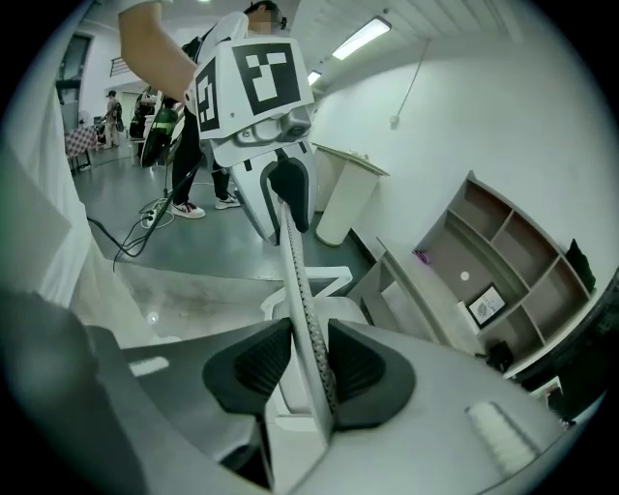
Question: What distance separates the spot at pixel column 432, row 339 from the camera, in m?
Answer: 0.424 m

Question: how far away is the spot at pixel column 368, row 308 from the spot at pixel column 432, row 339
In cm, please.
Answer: 51.8 cm

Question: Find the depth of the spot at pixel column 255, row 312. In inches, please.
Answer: 35.1 in

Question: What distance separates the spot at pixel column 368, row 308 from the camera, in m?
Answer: 0.933 m

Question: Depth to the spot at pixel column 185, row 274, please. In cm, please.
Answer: 64.6 cm

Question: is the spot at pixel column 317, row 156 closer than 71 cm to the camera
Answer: no

